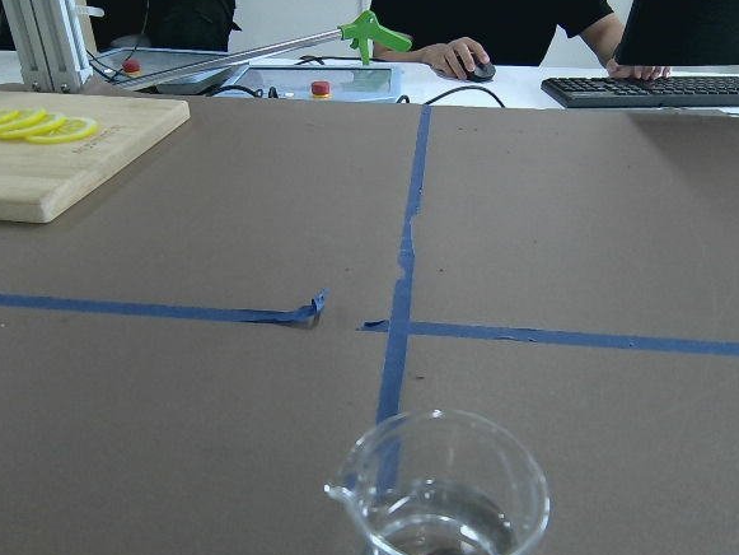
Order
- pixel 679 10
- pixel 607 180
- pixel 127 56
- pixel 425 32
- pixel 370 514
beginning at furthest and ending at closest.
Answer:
pixel 425 32 > pixel 127 56 > pixel 679 10 > pixel 607 180 > pixel 370 514

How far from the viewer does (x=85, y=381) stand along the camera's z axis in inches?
10.32

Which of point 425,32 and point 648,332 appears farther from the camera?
point 425,32

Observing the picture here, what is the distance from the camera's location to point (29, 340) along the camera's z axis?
0.941 ft

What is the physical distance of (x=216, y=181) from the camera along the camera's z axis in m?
0.46

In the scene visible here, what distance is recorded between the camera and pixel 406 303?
0.32 meters

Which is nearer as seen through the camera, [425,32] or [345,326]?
[345,326]

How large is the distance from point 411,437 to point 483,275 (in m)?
0.13

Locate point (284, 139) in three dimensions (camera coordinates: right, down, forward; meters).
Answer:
(-0.078, -0.126, 0.541)

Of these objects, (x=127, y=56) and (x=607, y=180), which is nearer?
(x=607, y=180)

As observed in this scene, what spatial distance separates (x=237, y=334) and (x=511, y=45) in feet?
4.30

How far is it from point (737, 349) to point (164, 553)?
0.27 meters

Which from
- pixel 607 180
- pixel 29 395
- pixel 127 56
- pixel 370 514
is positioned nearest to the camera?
pixel 370 514

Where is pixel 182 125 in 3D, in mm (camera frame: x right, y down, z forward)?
(-180, -146, 570)

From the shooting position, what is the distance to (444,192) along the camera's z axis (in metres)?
0.44

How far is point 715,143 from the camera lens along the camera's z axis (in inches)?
21.30

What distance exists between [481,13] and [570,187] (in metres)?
1.07

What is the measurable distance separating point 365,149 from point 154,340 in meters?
0.29

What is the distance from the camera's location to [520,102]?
1.02 metres

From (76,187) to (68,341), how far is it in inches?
6.67

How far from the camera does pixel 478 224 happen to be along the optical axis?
396 mm

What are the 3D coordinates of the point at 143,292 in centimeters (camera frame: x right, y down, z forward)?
(-12.4, 0.8, 32.4)

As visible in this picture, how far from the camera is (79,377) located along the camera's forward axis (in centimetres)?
26.5
